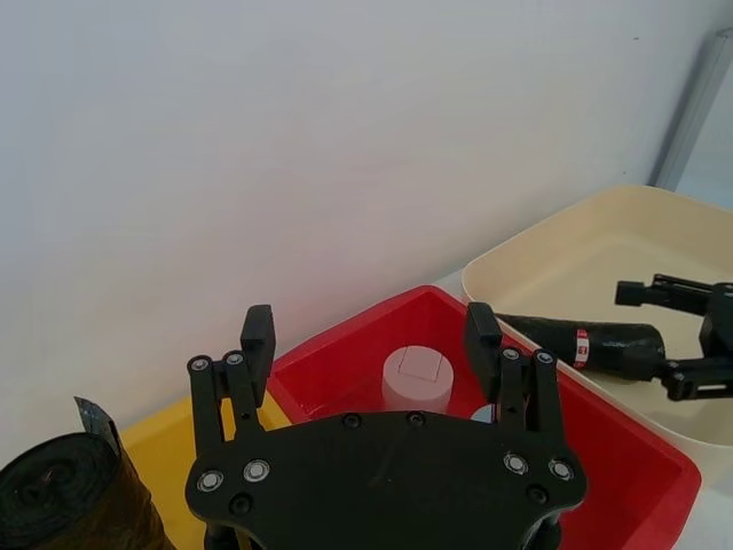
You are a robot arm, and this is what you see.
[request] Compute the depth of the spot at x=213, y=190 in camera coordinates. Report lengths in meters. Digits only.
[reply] 0.341
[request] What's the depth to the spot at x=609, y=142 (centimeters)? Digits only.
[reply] 66.2
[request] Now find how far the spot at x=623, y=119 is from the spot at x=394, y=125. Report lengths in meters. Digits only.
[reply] 0.434
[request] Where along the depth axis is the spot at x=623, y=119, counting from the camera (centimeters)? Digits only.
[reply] 65.3
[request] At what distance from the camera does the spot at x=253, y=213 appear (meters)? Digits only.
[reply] 0.371
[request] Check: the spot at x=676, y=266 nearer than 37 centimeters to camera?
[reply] no
